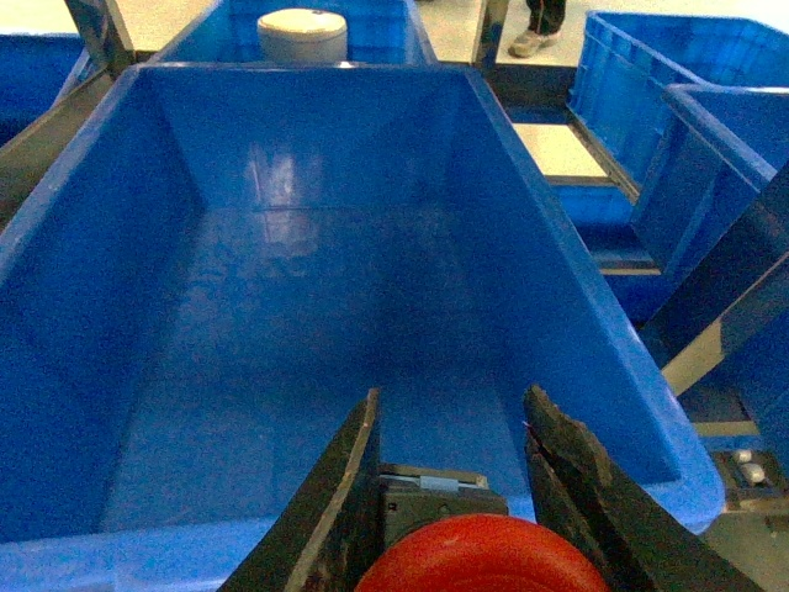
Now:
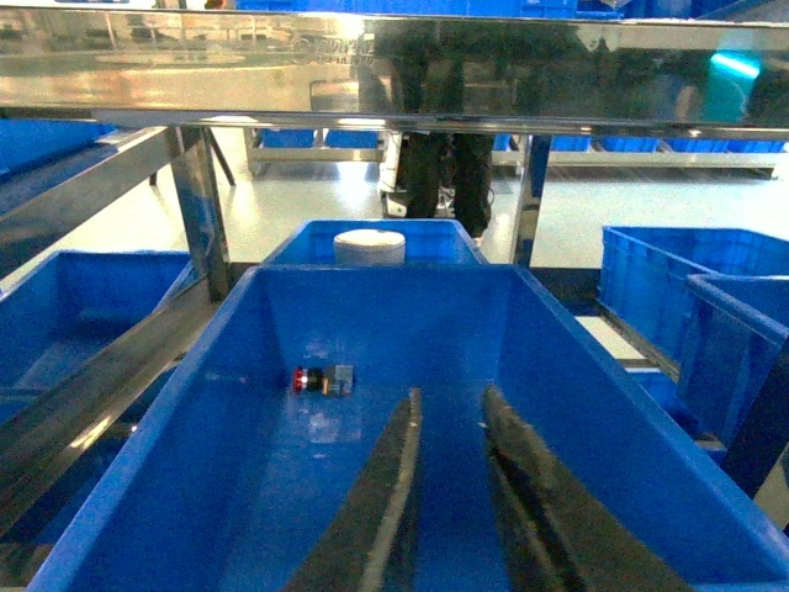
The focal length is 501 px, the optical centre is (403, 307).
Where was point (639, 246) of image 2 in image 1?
[623, 40]
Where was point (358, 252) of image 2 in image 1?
[287, 41]
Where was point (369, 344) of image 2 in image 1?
[294, 164]
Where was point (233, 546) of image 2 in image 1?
[142, 394]
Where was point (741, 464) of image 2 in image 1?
[672, 323]
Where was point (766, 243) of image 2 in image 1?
[770, 39]
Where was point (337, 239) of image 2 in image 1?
[261, 23]
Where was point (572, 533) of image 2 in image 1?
on the gripper
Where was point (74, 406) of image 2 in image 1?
out of view
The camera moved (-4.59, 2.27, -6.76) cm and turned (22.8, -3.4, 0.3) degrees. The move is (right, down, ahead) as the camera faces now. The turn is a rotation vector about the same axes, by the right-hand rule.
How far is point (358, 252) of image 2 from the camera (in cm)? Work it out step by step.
In image 1: (287, 41)
Lens distortion: small
Corrected for the turn = (287, 41) rotated by (-22.8, 3.4, -0.3) degrees = (329, 264)
Disparity in x = 329 - 358 = -29 px
Pixels from centre = 329 - 403 = -74 px
Depth = (focal length * move right - pixels from centre * move ahead) / disparity = (501 * (-4.59) - (-74) * (-6.76)) / (-29) = (-2299.59 - 500.24) / (-29) = -2799.83 / (-29) = 96.5 cm
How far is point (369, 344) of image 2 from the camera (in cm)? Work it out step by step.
In image 1: (294, 164)
Lens distortion: small
Corrected for the turn = (294, 164) rotated by (-22.8, 3.4, -0.3) degrees = (328, 368)
Disparity in x = 328 - 369 = -41 px
Pixels from centre = 328 - 403 = -75 px
Depth = (focal length * move right - pixels from centre * move ahead) / disparity = (501 * (-4.59) - (-75) * (-6.76)) / (-41) = (-2299.59 - 507) / (-41) = -2806.59 / (-41) = 68.5 cm
